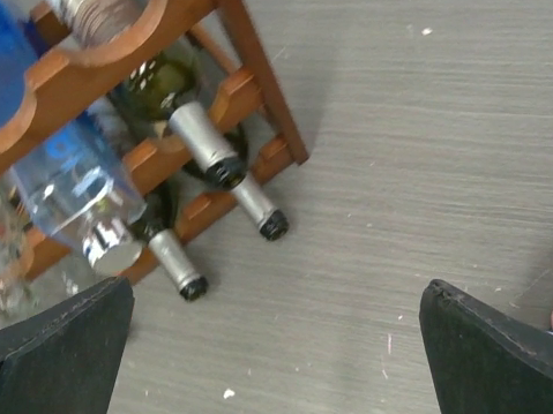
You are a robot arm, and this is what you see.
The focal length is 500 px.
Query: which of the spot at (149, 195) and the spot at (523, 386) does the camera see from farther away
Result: spot at (149, 195)
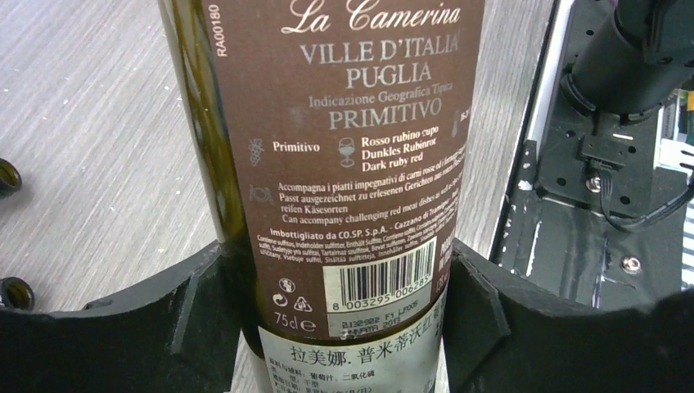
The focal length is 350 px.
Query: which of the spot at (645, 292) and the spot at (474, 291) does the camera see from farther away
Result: spot at (645, 292)
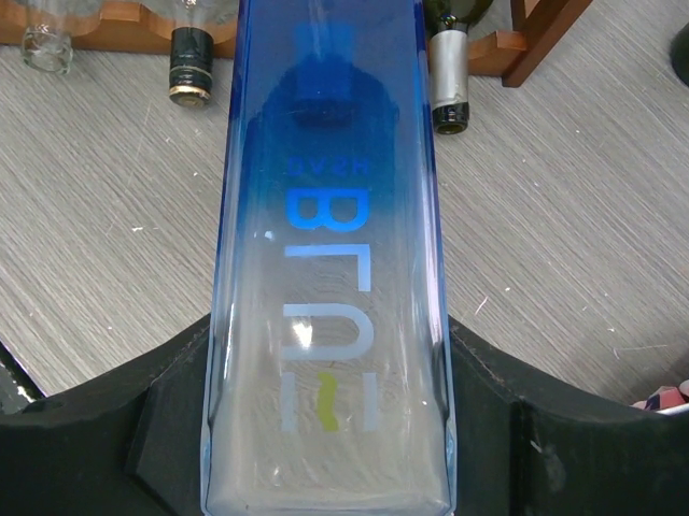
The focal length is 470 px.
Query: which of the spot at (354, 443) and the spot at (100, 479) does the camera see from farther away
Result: spot at (354, 443)
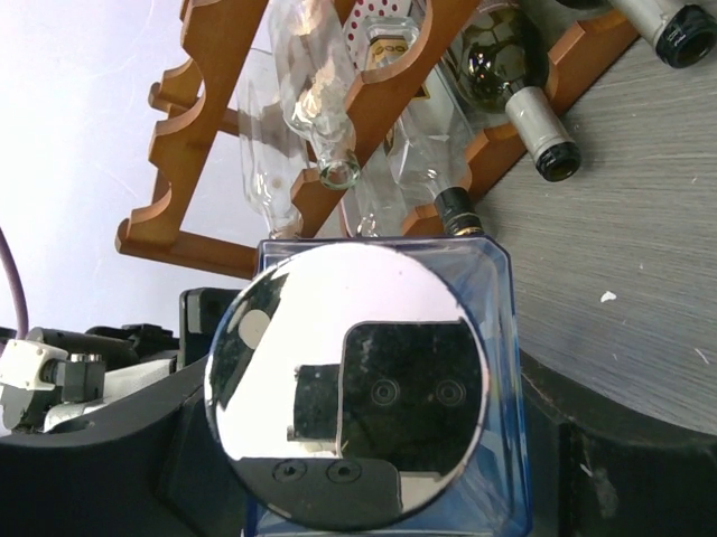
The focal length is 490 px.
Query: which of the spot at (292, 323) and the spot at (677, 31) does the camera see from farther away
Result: spot at (677, 31)
